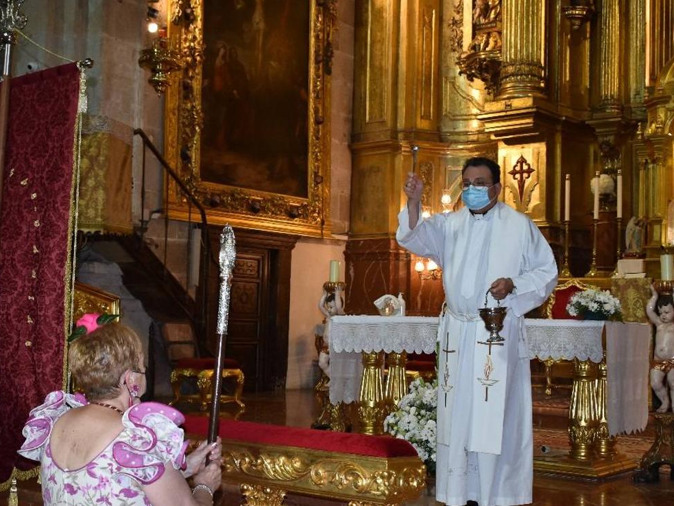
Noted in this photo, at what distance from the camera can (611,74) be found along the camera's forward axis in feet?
44.7

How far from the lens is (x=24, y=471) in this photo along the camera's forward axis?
5166 mm

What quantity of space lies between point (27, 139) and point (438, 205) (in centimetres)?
998

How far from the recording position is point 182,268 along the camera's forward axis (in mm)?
11721

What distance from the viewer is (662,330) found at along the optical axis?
8.15m

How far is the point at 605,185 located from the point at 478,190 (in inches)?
329

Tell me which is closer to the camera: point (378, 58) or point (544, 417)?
point (544, 417)

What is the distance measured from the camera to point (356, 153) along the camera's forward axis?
14756 millimetres

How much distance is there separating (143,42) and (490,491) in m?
8.02

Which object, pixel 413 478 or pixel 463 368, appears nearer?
pixel 413 478

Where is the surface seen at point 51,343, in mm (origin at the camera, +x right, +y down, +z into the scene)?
(-1430, 453, 4858)

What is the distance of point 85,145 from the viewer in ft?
25.8

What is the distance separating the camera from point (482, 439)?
501 cm

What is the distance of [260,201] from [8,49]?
28.7 feet

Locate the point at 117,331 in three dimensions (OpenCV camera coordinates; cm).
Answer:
(-60, 22, 268)

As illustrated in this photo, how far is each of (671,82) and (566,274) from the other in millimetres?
2930

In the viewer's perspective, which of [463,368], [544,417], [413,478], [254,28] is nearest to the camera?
[413,478]

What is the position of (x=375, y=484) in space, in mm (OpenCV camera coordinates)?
(168, 1010, 4288)

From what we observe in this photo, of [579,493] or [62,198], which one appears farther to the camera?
[579,493]

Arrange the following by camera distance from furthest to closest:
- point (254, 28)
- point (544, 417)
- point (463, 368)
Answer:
point (254, 28) > point (544, 417) > point (463, 368)

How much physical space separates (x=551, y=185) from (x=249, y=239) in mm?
4049

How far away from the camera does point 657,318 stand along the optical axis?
8140 millimetres

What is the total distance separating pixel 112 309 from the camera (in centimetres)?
714
